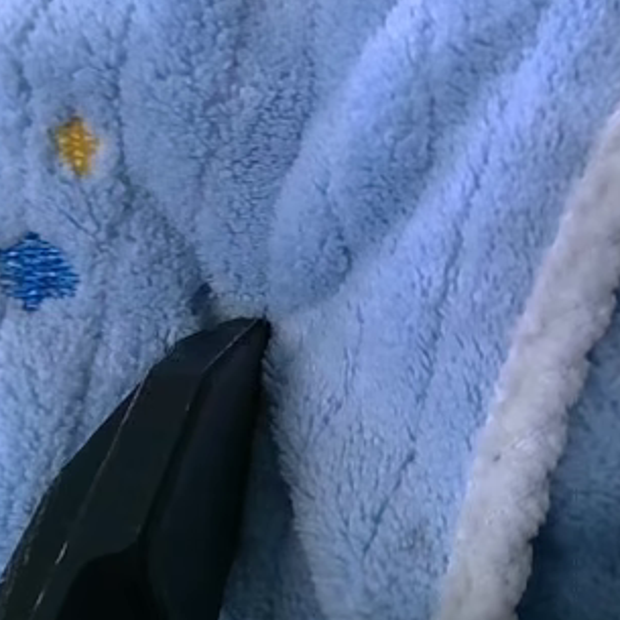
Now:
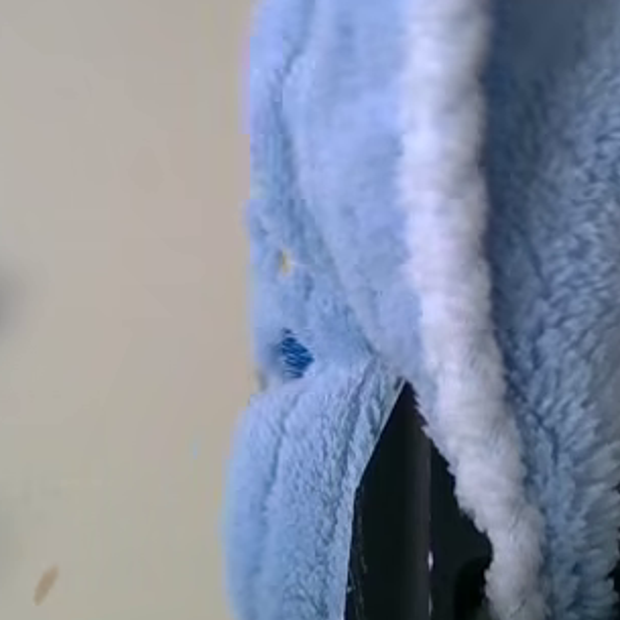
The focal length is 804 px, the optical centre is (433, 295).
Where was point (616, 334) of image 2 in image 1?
moved
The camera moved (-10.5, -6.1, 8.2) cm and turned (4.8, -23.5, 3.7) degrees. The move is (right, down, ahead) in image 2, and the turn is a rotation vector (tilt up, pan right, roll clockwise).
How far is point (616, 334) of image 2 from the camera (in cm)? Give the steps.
In image 1: it moved, so can't triangulate
Depth by eye ≈ 8.0 cm
